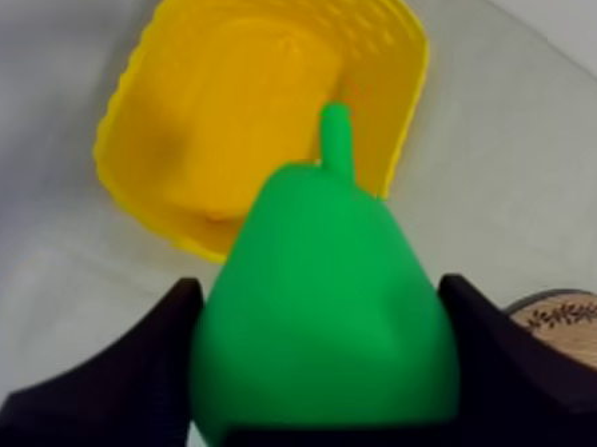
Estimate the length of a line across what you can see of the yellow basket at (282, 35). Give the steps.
Real span ≈ 18.9 cm
Edge pixels: (141, 43), (393, 169)
Apparent span = √((393 − 141)² + (169 − 43)²) = 282 px
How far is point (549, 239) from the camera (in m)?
0.48
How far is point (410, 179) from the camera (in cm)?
46.2
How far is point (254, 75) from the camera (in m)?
0.43
